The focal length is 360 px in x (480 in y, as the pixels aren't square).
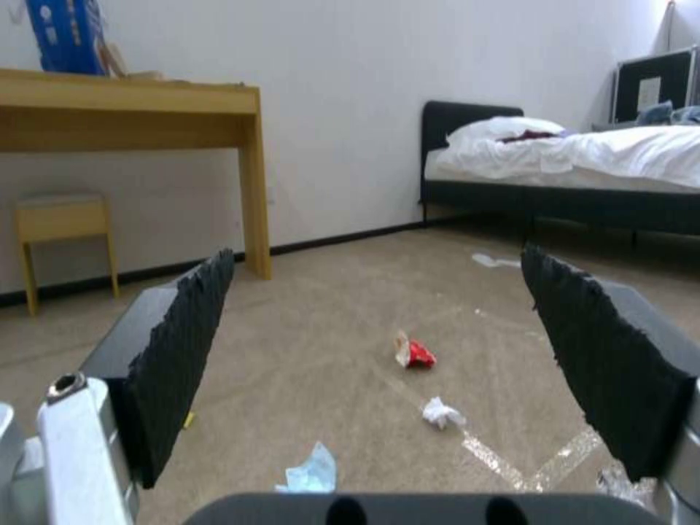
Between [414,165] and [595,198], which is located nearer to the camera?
[595,198]

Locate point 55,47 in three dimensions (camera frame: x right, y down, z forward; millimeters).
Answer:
(-1209, -657, 1446)

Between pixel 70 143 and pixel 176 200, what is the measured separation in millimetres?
531

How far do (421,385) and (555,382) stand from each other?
388mm

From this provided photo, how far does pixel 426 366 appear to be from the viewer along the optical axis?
1.133m

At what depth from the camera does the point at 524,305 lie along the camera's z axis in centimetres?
153.2

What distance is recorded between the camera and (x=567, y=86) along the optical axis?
4.150 meters

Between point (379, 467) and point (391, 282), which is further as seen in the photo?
point (391, 282)

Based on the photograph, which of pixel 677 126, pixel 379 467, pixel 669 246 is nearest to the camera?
pixel 379 467

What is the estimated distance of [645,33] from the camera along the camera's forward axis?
5019 mm

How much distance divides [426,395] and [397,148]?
2.186 metres

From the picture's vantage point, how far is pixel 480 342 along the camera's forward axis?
1.259m

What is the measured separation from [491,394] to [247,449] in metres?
0.651

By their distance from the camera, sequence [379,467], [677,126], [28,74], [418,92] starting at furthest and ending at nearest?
1. [418,92]
2. [677,126]
3. [28,74]
4. [379,467]

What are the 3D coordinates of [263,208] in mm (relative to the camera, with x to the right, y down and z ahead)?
(-485, -225, 1955)

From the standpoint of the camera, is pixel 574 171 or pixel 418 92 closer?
pixel 574 171

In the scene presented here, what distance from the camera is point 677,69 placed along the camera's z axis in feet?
13.668

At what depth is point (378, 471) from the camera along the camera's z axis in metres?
0.760

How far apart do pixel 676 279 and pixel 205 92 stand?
2.369 meters

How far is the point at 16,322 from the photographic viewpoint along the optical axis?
60.56 inches

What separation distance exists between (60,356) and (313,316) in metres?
0.918

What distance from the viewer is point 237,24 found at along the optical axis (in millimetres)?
2174

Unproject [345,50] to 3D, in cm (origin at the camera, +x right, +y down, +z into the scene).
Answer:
(-4.4, -116.0, 259.2)
